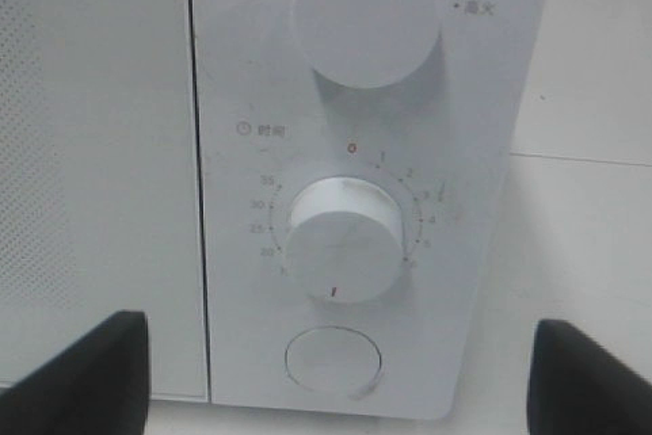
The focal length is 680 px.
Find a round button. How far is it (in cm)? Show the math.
Pixel: (331, 361)
Endpoints: (285, 355), (380, 365)
Size in the image = sqrt((380 - 285)^2 + (365 - 355)^2) = 96 px
Actual size: about 3.5 cm
Depth = focal length * actual size / size in the image = 680 * 3.5 / 96 = 24.8 cm
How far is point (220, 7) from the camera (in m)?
0.181
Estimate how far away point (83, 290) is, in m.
0.236
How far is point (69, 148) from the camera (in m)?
0.207
